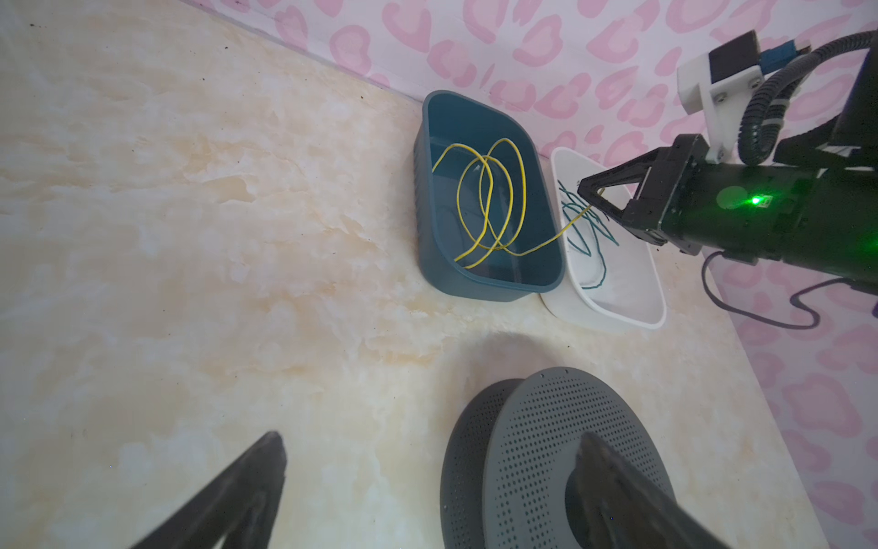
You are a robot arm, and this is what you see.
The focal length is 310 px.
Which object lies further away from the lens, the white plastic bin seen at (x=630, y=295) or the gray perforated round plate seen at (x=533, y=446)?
That's the white plastic bin.
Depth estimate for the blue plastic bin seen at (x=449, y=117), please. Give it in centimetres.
Close to 40 centimeters.
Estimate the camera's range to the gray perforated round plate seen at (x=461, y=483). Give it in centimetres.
The gray perforated round plate seen at (x=461, y=483) sits about 25 centimeters away.
